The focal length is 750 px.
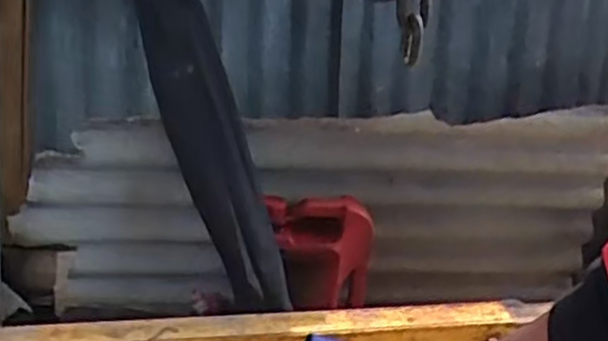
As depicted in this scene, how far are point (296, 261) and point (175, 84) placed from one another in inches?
13.96

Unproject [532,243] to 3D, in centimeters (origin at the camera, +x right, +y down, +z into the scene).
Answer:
(42.4, 13.6, 139.9)

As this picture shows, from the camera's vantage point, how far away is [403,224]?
4.325ft

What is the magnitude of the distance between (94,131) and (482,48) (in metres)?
0.718

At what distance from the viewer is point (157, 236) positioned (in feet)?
4.297

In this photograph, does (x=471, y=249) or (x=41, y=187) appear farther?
(x=471, y=249)

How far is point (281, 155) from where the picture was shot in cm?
120.6

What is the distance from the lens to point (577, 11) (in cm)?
142.3

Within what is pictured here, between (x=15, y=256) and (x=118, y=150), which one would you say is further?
(x=15, y=256)

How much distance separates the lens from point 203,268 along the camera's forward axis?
135.5 cm

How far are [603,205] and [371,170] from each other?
0.473m

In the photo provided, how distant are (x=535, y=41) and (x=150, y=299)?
861mm

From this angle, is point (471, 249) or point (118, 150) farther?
point (471, 249)

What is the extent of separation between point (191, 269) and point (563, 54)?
808 millimetres

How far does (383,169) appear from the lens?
1.245 m

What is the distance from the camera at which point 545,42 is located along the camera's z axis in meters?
1.427

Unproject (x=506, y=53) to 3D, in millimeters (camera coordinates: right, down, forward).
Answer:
(378, -218, 1408)

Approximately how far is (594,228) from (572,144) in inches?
9.33

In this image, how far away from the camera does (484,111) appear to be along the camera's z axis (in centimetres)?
144.6

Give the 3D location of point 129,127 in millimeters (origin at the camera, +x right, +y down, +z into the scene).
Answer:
(-262, -65, 1131)

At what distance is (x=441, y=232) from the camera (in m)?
1.341
